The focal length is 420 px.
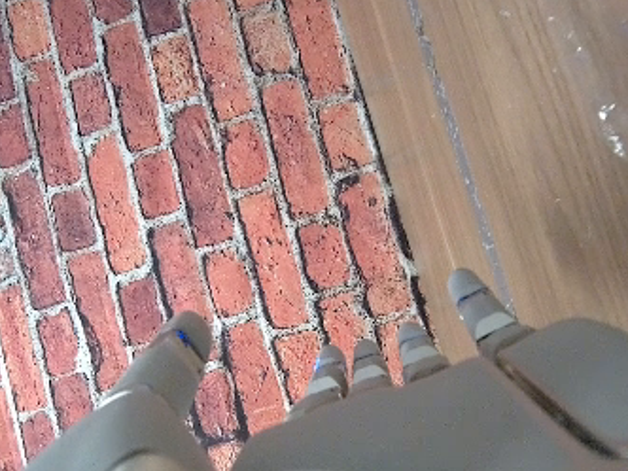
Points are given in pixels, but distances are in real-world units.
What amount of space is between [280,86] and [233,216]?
0.180m

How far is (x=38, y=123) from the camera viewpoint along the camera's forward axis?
64.5cm

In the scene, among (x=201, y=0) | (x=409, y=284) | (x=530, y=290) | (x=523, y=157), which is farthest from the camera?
(x=201, y=0)

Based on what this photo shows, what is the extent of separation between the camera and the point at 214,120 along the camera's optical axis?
0.618m

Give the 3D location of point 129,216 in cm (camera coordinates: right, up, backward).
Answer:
(-26.9, 2.3, -61.2)

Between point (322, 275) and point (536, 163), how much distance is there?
1.259ft

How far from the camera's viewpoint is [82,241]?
0.615 m

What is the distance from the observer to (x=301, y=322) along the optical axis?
571 mm

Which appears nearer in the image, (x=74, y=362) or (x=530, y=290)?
(x=530, y=290)

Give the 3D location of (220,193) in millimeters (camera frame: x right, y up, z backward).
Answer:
(-133, 51, -603)

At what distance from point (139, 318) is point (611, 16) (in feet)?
1.940

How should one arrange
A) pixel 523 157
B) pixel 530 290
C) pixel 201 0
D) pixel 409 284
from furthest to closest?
1. pixel 201 0
2. pixel 409 284
3. pixel 530 290
4. pixel 523 157

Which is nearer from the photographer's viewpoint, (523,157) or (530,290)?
(523,157)

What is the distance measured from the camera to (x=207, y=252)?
0.594 meters

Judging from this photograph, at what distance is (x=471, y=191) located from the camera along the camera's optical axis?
0.307 meters

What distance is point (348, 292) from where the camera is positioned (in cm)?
57.1

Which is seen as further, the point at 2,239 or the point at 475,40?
the point at 2,239

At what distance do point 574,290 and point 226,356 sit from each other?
0.462 meters

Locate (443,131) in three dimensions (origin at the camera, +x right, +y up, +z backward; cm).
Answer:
(9.8, 7.0, -33.3)

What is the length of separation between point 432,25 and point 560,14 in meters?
0.137

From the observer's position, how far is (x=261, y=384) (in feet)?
1.852

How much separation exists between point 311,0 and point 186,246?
14.24 inches

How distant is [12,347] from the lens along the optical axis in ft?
1.999
